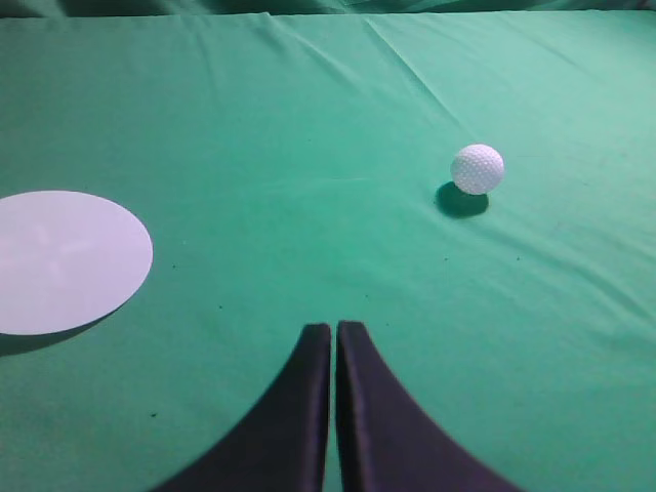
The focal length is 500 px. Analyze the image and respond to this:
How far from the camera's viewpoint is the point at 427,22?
27.35 inches

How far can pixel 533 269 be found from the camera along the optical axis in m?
0.354

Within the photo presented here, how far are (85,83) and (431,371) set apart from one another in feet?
1.343

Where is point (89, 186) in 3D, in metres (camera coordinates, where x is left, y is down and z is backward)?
(0.174, -0.031, -0.371)

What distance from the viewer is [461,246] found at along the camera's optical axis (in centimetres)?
36.4

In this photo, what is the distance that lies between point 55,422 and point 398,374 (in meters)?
0.173

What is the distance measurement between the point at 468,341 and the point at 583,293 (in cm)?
9.8

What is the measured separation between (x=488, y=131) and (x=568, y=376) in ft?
0.878

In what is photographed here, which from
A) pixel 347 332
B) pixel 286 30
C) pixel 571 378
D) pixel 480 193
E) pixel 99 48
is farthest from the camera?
pixel 286 30

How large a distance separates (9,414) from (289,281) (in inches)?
6.30

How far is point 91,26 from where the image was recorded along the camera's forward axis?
1.888 feet

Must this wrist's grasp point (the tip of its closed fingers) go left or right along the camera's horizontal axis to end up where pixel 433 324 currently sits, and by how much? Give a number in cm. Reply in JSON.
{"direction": "right", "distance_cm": 6.2}

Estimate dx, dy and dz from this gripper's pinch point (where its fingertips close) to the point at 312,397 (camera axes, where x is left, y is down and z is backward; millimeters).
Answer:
(5, -4, 37)

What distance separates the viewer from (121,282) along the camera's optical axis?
0.998ft

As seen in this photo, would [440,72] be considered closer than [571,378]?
No

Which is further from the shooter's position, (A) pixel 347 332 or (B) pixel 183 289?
(B) pixel 183 289

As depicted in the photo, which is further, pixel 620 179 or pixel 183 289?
pixel 620 179

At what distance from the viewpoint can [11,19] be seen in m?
0.567

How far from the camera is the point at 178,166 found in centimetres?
40.0

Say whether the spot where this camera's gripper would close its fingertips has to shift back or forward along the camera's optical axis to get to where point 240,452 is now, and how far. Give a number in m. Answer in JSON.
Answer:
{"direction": "back", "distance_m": 0.053}

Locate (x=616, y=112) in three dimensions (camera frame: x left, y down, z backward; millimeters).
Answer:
(-309, -125, -545)

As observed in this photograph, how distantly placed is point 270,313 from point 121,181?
16.5 centimetres

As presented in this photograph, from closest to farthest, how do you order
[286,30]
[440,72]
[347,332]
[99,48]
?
[347,332], [99,48], [440,72], [286,30]

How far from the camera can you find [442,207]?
0.395 meters

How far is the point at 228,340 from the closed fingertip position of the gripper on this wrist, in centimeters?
17.8

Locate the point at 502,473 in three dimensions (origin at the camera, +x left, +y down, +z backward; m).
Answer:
(-0.084, 0.118, -0.247)

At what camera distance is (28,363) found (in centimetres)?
26.2
